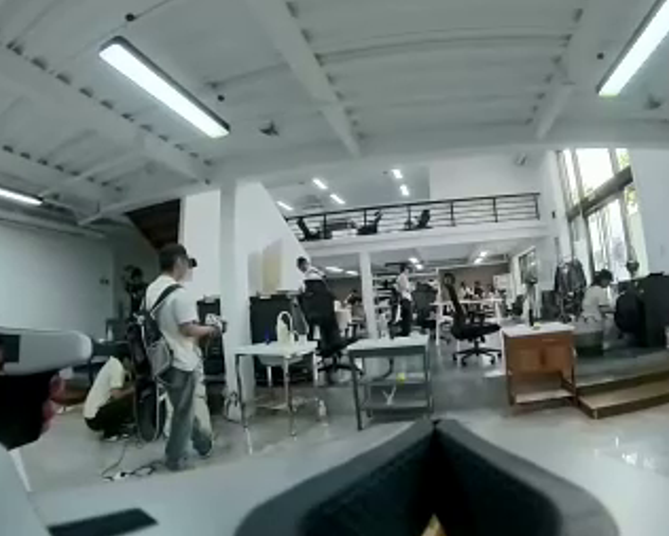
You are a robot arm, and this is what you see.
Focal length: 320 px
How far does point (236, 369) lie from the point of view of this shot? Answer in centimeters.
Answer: about 329.3 centimeters
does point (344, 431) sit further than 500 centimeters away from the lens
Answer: nope
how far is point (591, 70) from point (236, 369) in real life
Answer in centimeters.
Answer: about 433.1 centimeters
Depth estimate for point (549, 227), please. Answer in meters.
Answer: about 4.878 meters
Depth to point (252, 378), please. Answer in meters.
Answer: about 3.714 meters
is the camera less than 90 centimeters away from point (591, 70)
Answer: nope
